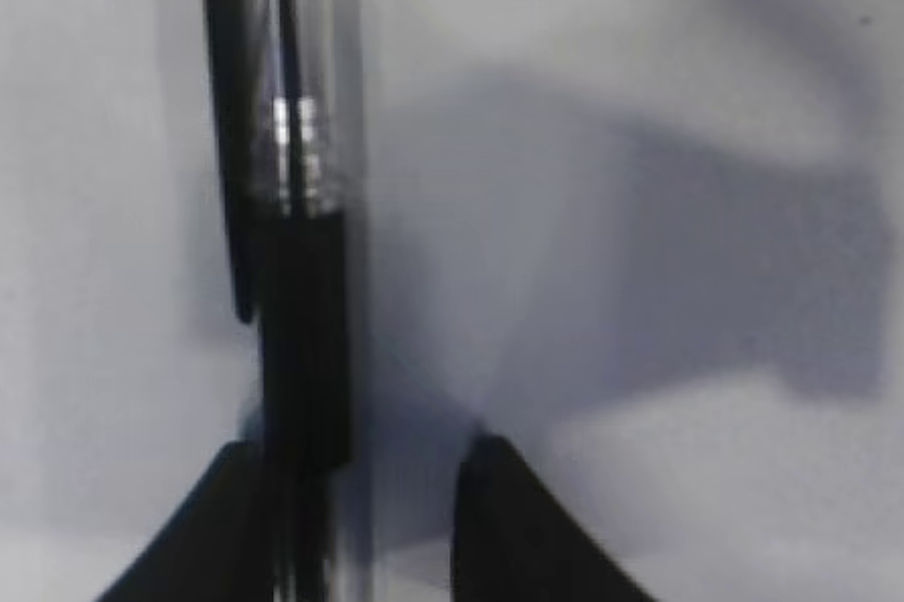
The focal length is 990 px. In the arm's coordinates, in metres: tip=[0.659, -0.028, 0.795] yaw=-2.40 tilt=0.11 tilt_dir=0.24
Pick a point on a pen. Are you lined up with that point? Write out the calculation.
Pen: at (305, 280)
Spot straight below the gripper: (357, 470)
Offset right in the picture ≈ -0.006 m
Offset up in the picture ≈ 0.027 m
Picture right, in the arm's axes = (cos(yaw), sin(yaw)) = (cos(-2.40), sin(-2.40)) = (-0.737, -0.675)
Picture up, in the arm's axes = (-sin(yaw), cos(yaw)) = (0.675, -0.737)
Move = offset right · picture right + offset up · picture up = -0.006 · (-0.737, -0.675) + 0.027 · (0.675, -0.737) = (0.023, -0.016) m
Target = tip + move = (0.659, -0.028) + (0.023, -0.016) = (0.682, -0.044) m
Length of the move = √(0.023² + (-0.016)²) = 0.028 m
Lined up (within 0.02 m)? 0.028 ≥ 0.02, so no
